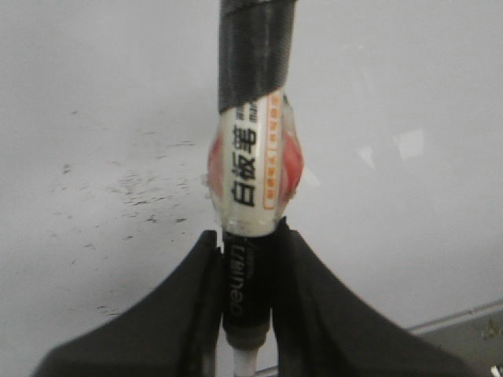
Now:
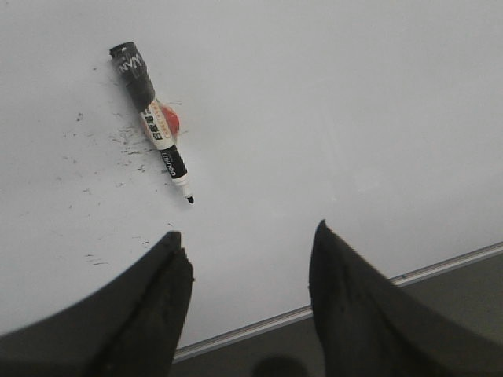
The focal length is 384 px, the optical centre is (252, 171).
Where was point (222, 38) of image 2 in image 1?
hidden
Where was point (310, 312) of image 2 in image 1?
hidden
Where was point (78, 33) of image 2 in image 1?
[50, 69]
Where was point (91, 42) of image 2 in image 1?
[69, 79]
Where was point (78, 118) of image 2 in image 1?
[65, 171]
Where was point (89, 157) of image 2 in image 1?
[85, 211]
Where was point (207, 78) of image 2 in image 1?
hidden
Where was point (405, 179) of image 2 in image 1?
[480, 211]
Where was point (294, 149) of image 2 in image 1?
[339, 187]
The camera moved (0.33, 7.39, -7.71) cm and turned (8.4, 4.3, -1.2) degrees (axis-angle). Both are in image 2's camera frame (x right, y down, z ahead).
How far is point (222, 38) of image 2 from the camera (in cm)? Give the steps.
In image 1: hidden, so can't triangulate
Depth ≈ 30.4 cm
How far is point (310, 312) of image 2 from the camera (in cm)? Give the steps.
In image 1: hidden, so can't triangulate
Depth ≈ 45.2 cm
